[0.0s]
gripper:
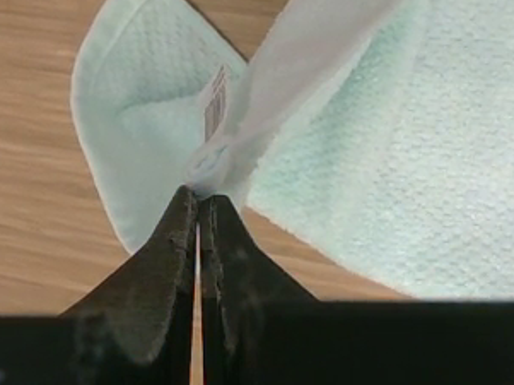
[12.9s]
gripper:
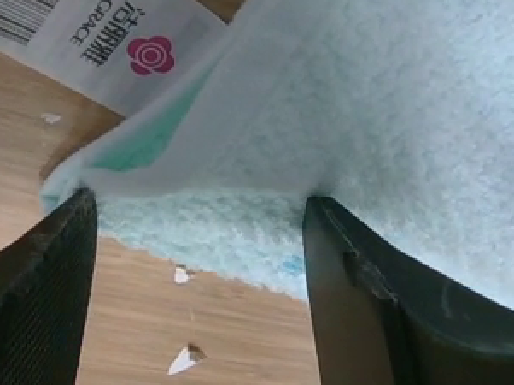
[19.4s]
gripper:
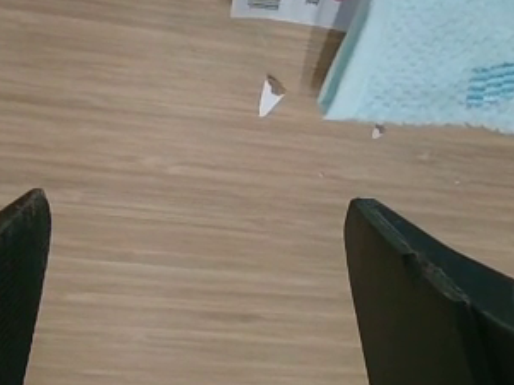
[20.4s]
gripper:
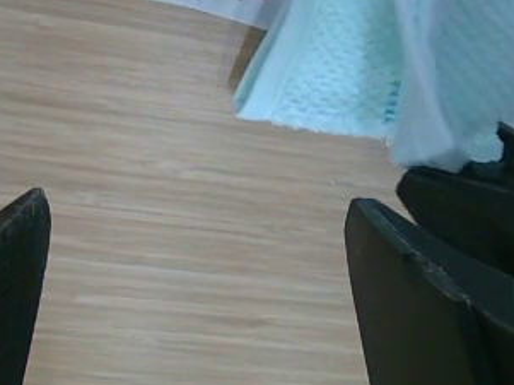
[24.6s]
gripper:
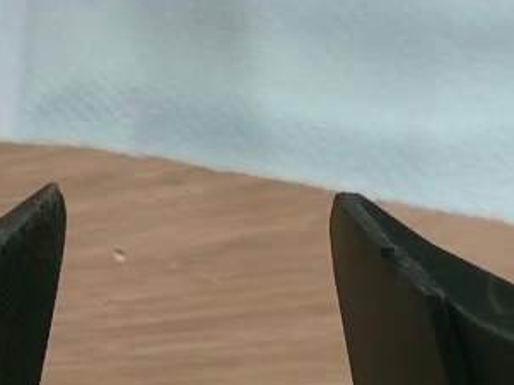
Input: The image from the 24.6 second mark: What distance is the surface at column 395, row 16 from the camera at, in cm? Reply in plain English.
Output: About 24.1 centimetres.
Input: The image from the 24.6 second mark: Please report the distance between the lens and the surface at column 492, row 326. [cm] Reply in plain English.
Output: I'd estimate 8.0 centimetres.
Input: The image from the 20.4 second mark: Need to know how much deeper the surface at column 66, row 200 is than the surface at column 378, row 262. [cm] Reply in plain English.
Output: The surface at column 66, row 200 sits 13.6 centimetres further back.
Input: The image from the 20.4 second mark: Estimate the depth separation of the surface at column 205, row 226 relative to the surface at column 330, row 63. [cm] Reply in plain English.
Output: It's 4.0 centimetres deeper.
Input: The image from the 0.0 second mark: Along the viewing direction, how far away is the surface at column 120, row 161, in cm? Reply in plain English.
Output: Depth: 28.6 centimetres.
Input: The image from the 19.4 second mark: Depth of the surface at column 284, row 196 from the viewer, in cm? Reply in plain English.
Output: About 27.7 centimetres from the camera.
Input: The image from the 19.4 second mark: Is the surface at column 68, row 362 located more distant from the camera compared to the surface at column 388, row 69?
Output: Yes.
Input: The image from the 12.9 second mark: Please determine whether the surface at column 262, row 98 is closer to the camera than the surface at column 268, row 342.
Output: Yes.
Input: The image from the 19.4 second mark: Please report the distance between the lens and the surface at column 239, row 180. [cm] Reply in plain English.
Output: It's roughly 26.9 centimetres from the lens.
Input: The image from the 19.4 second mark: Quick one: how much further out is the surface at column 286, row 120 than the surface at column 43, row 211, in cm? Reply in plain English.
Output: It's 11.8 centimetres farther away.
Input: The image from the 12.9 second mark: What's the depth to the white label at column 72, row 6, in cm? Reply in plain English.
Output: Its depth is about 11.7 centimetres.
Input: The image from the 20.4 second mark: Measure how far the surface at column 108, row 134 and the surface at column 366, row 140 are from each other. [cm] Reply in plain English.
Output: Approximately 10.1 centimetres.
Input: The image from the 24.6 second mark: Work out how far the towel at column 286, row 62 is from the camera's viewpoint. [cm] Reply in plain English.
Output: It's 25.2 centimetres away.
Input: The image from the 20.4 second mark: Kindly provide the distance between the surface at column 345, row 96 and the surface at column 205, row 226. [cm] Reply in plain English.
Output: Roughly 7.9 centimetres in a straight line.
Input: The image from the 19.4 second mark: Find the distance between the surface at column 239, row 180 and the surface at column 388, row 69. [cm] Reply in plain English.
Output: Somewhere around 7.2 centimetres.
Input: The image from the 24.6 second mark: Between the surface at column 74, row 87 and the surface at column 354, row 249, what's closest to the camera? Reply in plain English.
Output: It's the surface at column 354, row 249.
